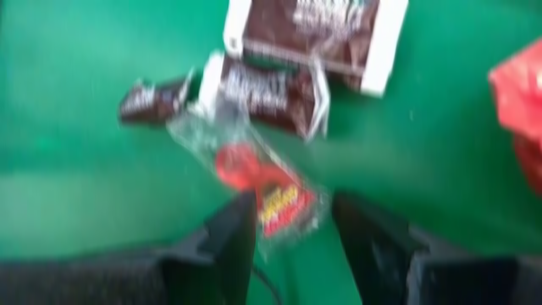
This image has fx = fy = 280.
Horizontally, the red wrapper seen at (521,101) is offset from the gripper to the right.
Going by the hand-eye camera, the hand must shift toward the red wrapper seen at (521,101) up.
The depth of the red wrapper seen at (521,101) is 7 cm.
